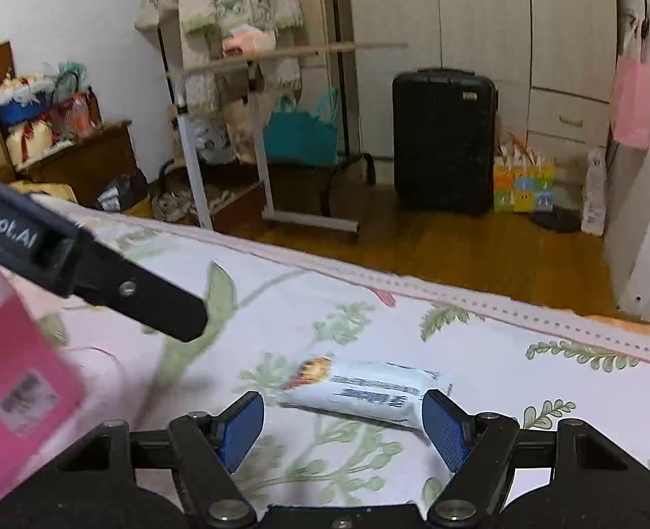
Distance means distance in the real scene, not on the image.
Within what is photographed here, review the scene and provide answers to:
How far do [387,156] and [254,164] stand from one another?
56.0 centimetres

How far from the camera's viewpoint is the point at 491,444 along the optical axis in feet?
0.240

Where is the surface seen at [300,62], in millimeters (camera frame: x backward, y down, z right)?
(-1622, -949, -120)

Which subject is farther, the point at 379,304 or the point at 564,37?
the point at 564,37

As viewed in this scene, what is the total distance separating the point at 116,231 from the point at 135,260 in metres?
0.142

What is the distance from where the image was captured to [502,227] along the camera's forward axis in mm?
1313

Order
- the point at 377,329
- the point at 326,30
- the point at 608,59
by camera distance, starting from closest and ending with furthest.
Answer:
the point at 377,329, the point at 608,59, the point at 326,30

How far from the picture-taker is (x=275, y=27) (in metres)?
1.399

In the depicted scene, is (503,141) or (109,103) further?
(109,103)

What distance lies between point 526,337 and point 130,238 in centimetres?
51.4

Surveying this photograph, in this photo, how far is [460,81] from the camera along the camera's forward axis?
3.761 ft

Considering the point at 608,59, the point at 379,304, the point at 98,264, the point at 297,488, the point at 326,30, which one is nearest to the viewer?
the point at 98,264

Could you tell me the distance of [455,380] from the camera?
0.781 ft

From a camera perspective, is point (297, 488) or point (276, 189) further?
point (276, 189)

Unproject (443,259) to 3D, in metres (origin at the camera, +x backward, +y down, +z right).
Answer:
(-1.169, -0.020, 0.368)

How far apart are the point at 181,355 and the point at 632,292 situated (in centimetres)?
112.8

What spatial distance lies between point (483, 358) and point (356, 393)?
10.2 cm

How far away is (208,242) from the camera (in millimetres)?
475

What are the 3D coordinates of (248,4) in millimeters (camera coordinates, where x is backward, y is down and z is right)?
(-1246, -1035, -303)

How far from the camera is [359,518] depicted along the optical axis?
0.171 feet

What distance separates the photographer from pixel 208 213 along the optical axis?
114.3cm

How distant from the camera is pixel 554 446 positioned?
0.071 meters

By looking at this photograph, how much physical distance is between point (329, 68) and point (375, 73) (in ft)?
0.753
